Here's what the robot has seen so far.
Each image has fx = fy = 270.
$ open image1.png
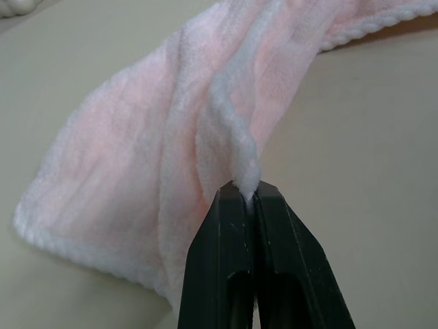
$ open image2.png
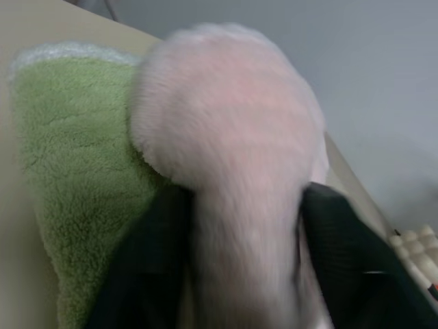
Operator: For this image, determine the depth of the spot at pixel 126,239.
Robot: 0.066 m or so.
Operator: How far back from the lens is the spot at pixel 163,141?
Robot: Depth: 0.086 m.
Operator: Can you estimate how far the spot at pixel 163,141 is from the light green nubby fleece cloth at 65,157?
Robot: roughly 0.036 m
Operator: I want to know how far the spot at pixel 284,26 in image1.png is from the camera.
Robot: Estimated at 0.174 m.
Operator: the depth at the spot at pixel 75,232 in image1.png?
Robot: Somewhere near 0.149 m.
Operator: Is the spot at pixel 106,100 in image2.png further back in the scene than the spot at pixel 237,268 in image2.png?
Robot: Yes
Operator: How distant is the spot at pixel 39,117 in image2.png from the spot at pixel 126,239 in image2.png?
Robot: Roughly 0.064 m in a straight line.
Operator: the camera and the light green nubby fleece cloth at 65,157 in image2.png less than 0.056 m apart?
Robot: No
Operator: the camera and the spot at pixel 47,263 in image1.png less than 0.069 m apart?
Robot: No
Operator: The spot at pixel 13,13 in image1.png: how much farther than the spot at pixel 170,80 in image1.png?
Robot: Around 0.201 m, I think.
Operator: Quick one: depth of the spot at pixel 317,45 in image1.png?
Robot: 0.175 m from the camera.
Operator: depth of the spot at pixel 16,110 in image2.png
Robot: Roughly 0.097 m.
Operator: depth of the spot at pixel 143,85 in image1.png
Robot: 0.194 m.
